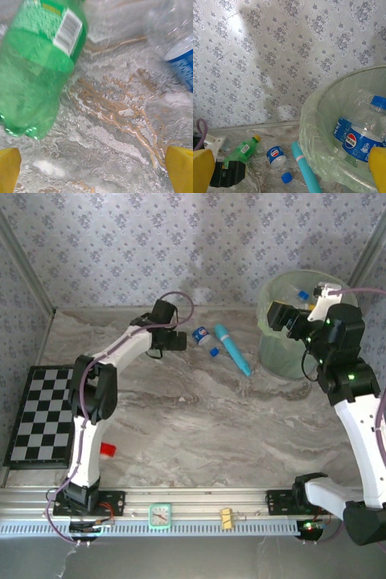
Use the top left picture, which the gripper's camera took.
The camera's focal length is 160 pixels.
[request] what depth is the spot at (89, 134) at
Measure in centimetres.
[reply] 16.3 centimetres
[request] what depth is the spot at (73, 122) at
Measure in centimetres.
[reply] 16.2 centimetres
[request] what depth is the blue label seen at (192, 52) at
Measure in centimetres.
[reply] 12.7 centimetres
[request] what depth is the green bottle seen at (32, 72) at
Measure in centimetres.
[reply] 10.7 centimetres
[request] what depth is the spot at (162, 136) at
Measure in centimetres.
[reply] 17.1 centimetres
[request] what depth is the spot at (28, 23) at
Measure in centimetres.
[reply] 10.8 centimetres
